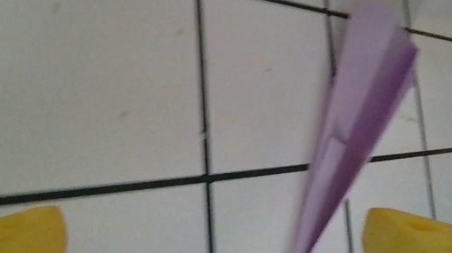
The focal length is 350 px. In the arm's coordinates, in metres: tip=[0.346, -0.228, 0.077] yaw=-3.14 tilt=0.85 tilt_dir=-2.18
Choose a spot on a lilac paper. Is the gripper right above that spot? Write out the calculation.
Lilac paper: pixel (373, 81)
Where the gripper would land: (126, 203)
Gap right in the picture ~ 0.178 m
Gap up in the picture ~ 0.077 m
Picture right, in the arm's axes = (cos(yaw), sin(yaw)) = (cos(-3.14), sin(-3.14)) = (-1.000, -0.002)
Picture up, in the arm's axes = (-sin(yaw), cos(yaw)) = (0.002, -1.000)
Move = gap right * picture right + gap up * picture up = 0.178 * (-1.000, -0.002) + 0.077 * (0.002, -1.000) = (-0.178, -0.077) m
New position = tip + move = (0.346, -0.228) + (-0.178, -0.077) = (0.168, -0.305) m
Length of the move = sqrt((-0.178)**2 + (-0.077)**2) = 0.194 m
Lined up (within 0.02 m)? 0.194 >= 0.02, so no
